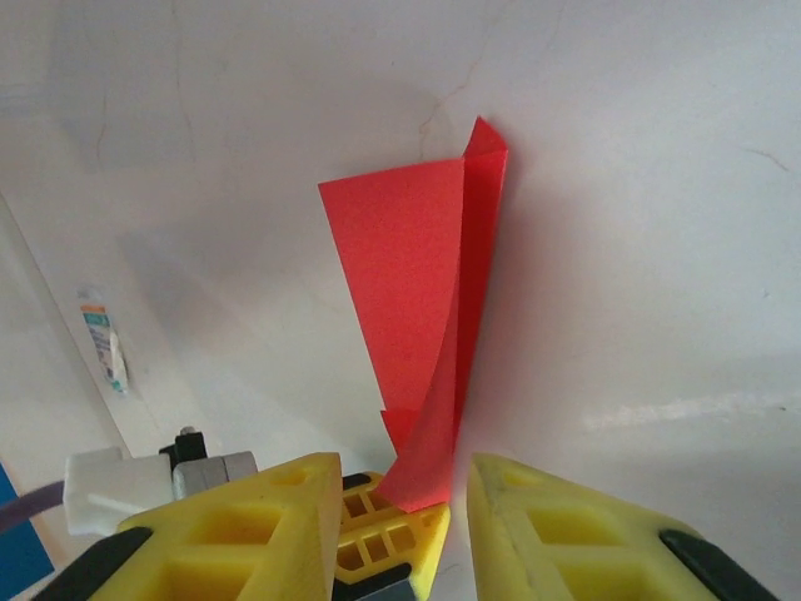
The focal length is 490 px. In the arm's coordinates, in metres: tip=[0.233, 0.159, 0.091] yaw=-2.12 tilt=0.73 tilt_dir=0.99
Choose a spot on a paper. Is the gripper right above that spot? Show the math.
Paper: pixel (419, 288)
Spot straight below the gripper: (583, 326)
Gap right in the image ≈ -0.057 m
Gap up in the image ≈ -0.002 m
Image right, in the arm's axes = (cos(yaw), sin(yaw)) = (cos(-2.12), sin(-2.12)) = (-0.522, -0.853)
Image up, in the arm's axes = (-sin(yaw), cos(yaw)) = (0.853, -0.522)
Move = gap right * image right + gap up * image up = -0.057 * (-0.522, -0.853) + (-0.002) * (0.853, -0.522) = (0.028, 0.050) m
Goal = tip + move = (0.233, 0.159) + (0.028, 0.050) = (0.261, 0.209) m
Distance to move = sqrt(0.028^2 + 0.050^2) = 0.057 m
Lined up (within 0.02 m)? 0.057 >= 0.02, so no
